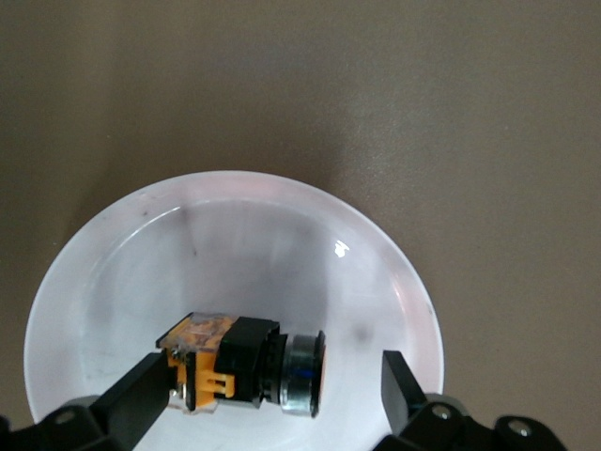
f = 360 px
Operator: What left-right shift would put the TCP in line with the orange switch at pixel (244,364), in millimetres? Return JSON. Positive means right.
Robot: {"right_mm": -13}
